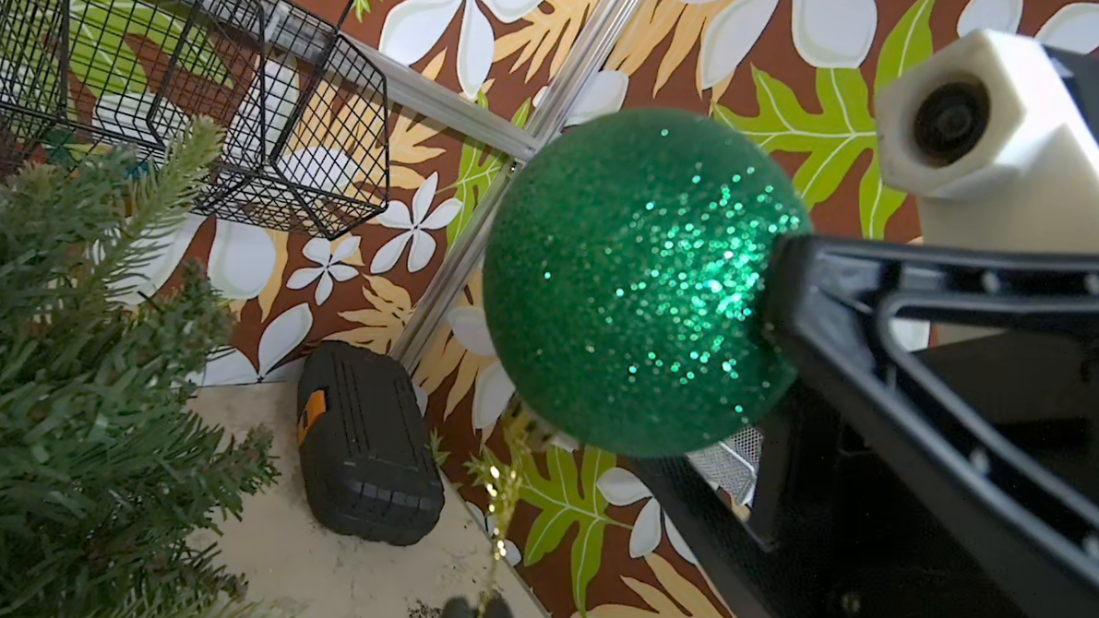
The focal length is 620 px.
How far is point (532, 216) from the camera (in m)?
0.098
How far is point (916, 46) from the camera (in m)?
0.595
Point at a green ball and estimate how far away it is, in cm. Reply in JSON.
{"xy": [647, 215], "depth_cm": 8.9}
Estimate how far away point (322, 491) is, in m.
0.625
